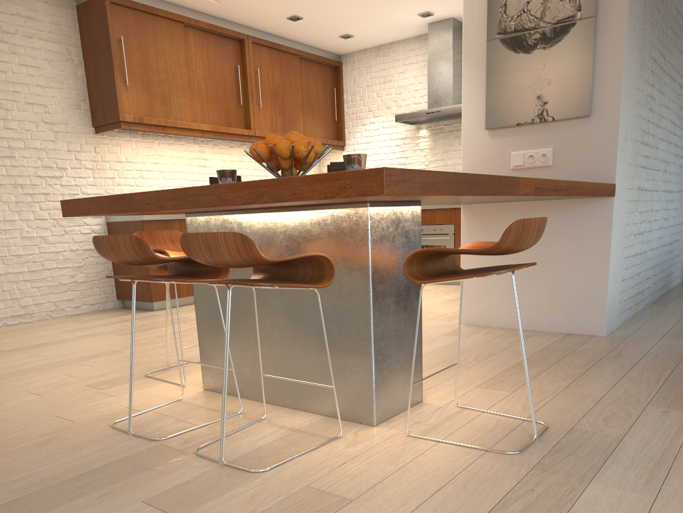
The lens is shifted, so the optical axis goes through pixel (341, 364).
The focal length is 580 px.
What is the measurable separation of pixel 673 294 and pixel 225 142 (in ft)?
16.2

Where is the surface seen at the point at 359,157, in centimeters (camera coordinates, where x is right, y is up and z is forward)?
(7, 75, 211)

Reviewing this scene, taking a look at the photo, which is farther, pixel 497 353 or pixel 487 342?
pixel 487 342

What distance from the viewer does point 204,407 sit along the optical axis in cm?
260

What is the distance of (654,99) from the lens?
3997mm

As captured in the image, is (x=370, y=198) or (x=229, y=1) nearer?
(x=370, y=198)

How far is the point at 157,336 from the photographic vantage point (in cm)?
428

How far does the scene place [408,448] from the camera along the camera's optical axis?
6.69 ft

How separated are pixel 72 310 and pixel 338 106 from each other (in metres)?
4.35

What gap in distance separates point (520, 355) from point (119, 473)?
7.38 feet

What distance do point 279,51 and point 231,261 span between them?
582 cm

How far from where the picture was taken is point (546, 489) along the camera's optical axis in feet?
5.56

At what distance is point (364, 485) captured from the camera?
1.77 m

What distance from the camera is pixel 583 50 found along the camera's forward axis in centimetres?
337

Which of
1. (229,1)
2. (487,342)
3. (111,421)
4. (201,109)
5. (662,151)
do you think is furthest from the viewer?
(201,109)

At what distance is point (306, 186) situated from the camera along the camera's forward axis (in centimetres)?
170

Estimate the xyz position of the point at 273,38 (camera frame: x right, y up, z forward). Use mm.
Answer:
(-768, 3663, 6531)

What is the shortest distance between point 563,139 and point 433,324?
1474 millimetres

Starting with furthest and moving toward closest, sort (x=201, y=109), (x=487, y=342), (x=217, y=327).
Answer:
1. (x=201, y=109)
2. (x=487, y=342)
3. (x=217, y=327)

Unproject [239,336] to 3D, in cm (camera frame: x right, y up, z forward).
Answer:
(-46, 13, 262)

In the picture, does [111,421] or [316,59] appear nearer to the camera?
[111,421]

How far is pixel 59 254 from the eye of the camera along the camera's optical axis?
17.5 ft

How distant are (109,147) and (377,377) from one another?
15.2ft
